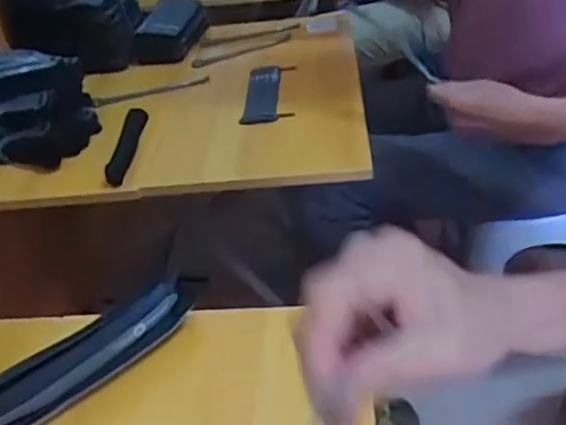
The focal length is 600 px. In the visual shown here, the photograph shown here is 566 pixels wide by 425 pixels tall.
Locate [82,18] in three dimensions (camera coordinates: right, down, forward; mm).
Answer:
(-354, -343, 1059)

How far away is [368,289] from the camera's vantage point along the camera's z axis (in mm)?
228

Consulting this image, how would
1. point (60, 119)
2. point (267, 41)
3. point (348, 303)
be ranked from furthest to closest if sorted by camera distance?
point (267, 41)
point (60, 119)
point (348, 303)

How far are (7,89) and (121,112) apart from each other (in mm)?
159

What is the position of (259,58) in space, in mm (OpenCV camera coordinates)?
(-44, -296, 1141)

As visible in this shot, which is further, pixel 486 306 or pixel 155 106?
pixel 155 106

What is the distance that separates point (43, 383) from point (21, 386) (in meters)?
0.016

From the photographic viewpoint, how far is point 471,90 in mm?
697

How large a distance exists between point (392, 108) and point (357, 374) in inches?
31.27

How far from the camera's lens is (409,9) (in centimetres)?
137.6

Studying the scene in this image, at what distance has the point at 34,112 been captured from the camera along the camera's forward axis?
0.796 m

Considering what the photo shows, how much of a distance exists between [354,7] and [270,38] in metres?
0.301

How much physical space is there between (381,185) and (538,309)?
1.946 feet

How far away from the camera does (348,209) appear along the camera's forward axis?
34.89 inches

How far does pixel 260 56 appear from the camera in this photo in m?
1.143

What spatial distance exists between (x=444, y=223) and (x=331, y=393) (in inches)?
29.58

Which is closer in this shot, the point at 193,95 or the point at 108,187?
the point at 108,187

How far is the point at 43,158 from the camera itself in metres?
0.866

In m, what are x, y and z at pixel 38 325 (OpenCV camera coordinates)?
(-0.239, 0.111, 0.596)

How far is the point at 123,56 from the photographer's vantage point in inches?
44.43

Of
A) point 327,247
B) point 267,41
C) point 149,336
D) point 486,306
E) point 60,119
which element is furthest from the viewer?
point 267,41

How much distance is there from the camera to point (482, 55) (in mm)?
906

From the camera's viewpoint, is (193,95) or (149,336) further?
(193,95)
